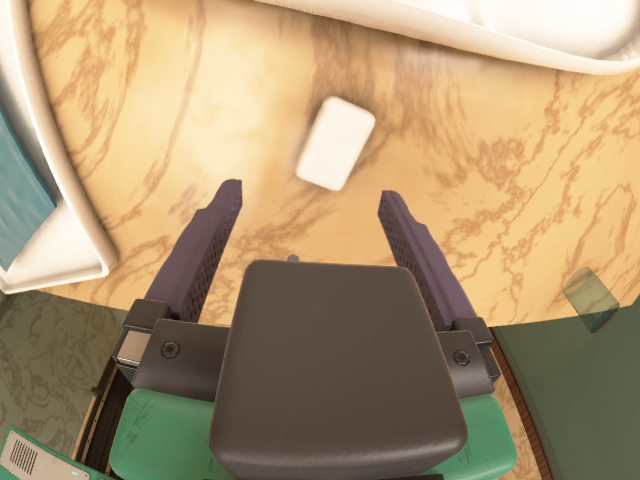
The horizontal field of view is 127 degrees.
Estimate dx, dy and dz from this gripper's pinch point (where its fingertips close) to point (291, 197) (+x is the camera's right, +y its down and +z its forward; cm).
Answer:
(-2.2, -1.5, 10.3)

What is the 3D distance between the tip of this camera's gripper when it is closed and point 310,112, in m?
0.100

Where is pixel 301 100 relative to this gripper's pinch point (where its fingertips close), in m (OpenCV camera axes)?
(-0.010, -0.089, 0.052)

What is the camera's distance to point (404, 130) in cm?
23.5

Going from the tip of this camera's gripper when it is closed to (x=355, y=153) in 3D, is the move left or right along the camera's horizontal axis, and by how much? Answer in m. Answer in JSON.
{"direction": "right", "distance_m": 0.033}

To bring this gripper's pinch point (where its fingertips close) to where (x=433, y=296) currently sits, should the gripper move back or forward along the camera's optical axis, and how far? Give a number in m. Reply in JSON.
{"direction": "back", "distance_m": 0.073}

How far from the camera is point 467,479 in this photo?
36 mm

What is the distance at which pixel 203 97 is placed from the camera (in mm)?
212

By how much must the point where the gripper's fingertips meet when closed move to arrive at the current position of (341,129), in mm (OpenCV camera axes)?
(21, -60, 46)

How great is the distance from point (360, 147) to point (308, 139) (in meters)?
0.042

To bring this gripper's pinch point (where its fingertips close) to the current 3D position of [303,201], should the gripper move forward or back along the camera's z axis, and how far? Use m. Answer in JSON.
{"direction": "forward", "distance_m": 0.106}

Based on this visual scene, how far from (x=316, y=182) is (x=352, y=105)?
0.071 m

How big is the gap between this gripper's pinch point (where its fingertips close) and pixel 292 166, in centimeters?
9.6

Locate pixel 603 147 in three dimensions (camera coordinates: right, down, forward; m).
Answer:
(0.362, -0.118, 0.229)

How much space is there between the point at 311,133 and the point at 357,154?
4.1 cm

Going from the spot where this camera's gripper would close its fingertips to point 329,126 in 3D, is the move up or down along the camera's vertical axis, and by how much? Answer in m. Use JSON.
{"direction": "up", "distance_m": 0.062}

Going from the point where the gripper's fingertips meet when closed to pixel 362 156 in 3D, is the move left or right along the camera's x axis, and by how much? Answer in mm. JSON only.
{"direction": "right", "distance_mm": 43}

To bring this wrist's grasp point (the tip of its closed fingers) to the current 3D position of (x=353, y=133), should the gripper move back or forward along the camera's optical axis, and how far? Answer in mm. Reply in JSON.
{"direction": "forward", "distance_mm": 48}

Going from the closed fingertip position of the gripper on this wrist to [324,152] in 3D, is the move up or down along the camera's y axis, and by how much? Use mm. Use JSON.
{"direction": "up", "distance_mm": 44}

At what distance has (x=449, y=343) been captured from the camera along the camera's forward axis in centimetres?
6.4
